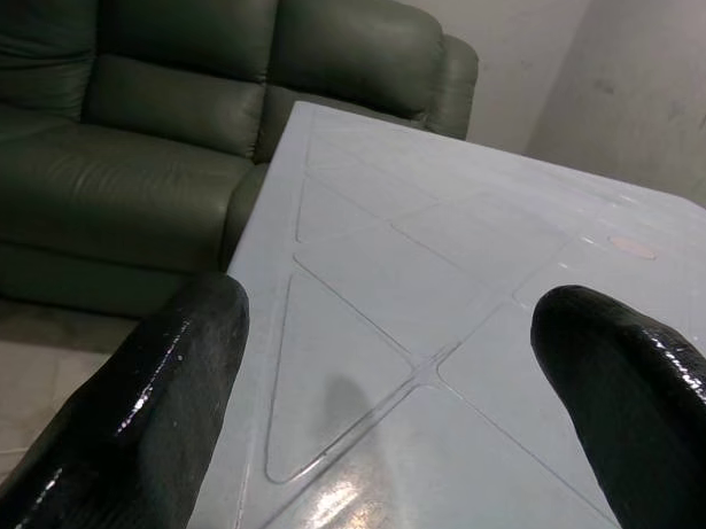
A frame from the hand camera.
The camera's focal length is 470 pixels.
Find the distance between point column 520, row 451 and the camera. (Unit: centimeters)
18.8 centimeters.
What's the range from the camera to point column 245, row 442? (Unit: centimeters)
15.9 centimeters.
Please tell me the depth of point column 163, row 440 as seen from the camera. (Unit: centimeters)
6.4 centimeters.
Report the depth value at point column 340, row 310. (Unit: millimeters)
243 millimeters.
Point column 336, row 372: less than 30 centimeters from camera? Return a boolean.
True
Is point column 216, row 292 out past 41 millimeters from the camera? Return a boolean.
True
